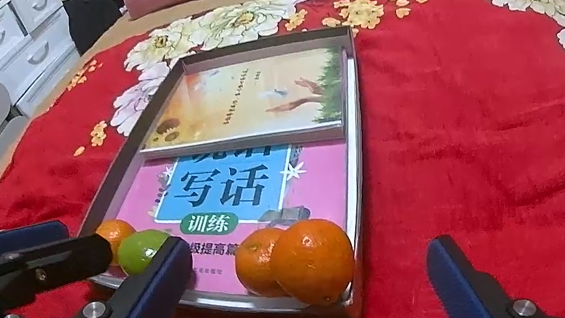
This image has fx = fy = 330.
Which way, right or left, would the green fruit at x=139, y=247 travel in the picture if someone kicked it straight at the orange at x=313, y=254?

right

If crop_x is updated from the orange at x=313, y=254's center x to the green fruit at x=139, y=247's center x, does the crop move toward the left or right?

left

